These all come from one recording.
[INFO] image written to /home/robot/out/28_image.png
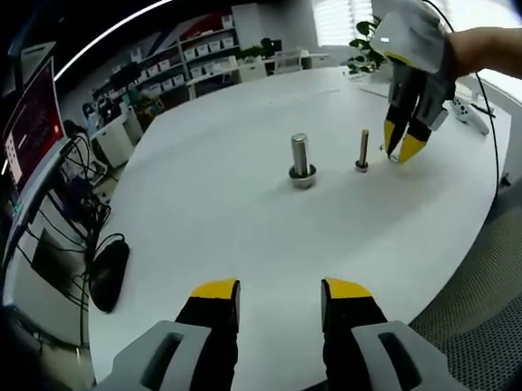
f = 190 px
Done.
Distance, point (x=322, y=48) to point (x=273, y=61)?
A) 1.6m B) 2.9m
A)
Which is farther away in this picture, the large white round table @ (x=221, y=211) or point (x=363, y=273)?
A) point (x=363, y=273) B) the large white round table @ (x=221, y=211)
B)
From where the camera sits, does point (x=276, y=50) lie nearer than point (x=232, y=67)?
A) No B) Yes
A)
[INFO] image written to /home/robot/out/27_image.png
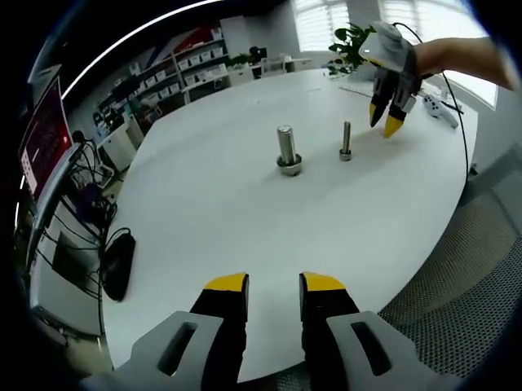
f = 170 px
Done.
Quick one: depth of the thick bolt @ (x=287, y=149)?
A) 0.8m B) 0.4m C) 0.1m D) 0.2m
D)
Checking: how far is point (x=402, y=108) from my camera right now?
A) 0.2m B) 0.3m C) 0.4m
A)
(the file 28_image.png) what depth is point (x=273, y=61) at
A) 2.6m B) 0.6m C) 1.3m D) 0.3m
A)
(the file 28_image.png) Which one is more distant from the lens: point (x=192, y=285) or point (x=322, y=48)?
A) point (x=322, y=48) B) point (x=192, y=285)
A)
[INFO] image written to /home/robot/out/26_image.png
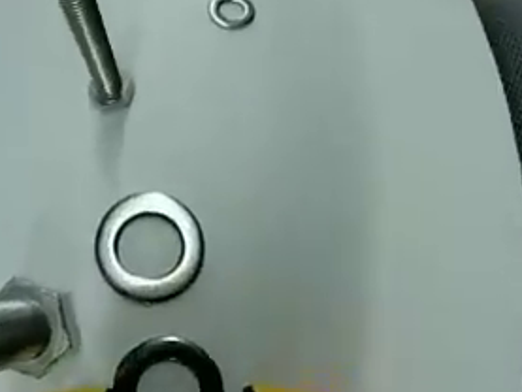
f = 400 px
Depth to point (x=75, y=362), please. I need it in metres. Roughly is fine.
0.1m
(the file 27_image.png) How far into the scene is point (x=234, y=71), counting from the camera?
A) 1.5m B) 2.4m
B)
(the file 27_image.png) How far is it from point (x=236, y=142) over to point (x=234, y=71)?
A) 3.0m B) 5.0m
A)
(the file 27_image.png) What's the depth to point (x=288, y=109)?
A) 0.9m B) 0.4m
B)
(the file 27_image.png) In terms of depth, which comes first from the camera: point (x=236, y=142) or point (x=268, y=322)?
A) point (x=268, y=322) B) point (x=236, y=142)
A)
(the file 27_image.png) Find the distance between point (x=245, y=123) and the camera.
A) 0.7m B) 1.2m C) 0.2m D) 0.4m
D)
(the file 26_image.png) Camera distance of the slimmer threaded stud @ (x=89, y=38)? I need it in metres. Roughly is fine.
0.1m
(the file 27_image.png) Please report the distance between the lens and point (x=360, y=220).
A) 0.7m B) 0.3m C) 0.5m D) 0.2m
D)
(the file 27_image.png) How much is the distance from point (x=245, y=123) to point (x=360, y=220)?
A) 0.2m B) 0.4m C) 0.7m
B)
